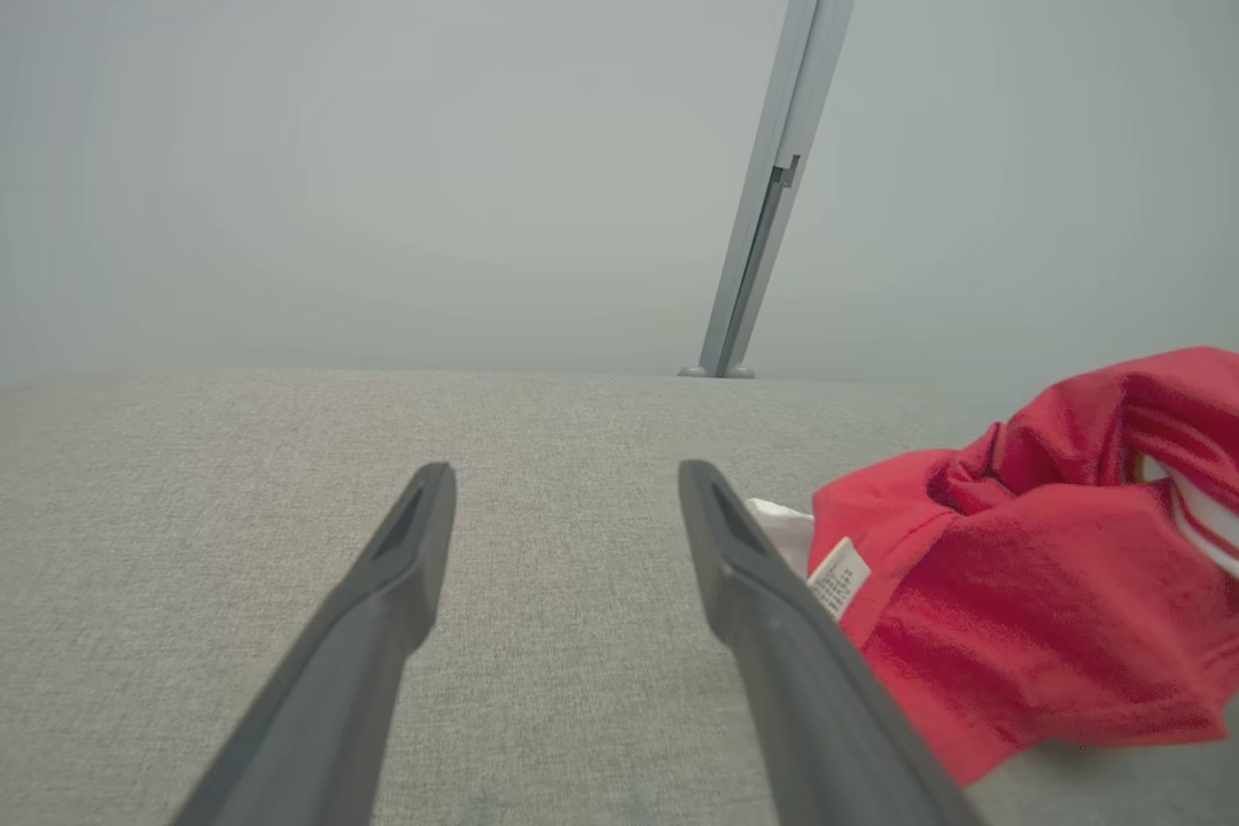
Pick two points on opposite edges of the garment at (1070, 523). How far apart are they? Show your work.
Actual size ≈ 12.3 cm
Opposite edges: (1046, 391), (1111, 745)
Size in the image = √((1111 − 1046)² + (745 − 391)²) = 360 px
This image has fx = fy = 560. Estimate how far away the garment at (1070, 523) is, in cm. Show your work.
Distance from the camera = focal length × actual size / size in the image = 560 × 12.3 / 360 = 19.1 cm
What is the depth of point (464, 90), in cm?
55.2
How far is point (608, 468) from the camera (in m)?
0.318
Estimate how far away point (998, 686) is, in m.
0.193
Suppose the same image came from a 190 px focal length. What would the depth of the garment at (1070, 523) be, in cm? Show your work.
Distance from the camera = focal length × actual size / size in the image = 190 × 12.3 / 360 = 6.5 cm
